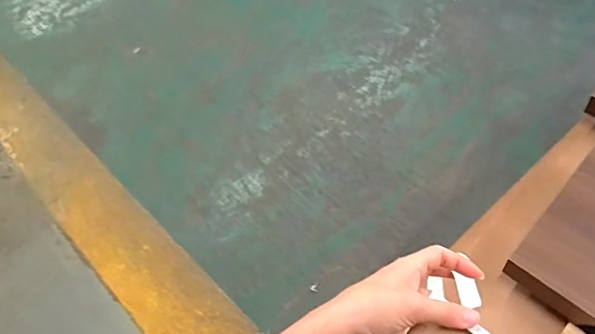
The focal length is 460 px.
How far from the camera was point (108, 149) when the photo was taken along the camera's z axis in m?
1.268

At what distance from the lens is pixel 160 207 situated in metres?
1.135

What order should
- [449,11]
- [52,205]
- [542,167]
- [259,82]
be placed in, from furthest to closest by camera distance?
[449,11]
[259,82]
[52,205]
[542,167]

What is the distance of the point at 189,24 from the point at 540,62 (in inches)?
41.75

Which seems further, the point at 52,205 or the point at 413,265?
the point at 52,205

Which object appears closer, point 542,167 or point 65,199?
point 542,167

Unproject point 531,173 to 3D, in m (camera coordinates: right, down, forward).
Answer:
(0.442, 0.012, 0.843)

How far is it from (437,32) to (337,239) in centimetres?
74.9

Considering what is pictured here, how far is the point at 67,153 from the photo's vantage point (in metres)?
1.221

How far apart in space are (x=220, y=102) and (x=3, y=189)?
567 mm

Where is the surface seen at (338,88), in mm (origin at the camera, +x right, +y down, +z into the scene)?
(111, -214, 1249)

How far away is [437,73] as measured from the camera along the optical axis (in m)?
1.286

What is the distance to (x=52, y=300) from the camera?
1019 mm

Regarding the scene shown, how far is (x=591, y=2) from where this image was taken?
137.6cm

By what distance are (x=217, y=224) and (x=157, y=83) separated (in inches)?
21.32

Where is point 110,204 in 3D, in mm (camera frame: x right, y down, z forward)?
(-422, 85, 1093)

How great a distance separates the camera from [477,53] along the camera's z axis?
131.6 centimetres

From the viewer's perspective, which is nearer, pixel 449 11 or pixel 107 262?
pixel 107 262

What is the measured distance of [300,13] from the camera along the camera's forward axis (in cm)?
143.2

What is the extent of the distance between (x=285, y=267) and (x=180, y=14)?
92.0 cm

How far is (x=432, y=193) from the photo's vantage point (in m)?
1.046

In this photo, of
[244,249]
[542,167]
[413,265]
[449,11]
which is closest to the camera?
[413,265]

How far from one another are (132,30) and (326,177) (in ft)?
2.862
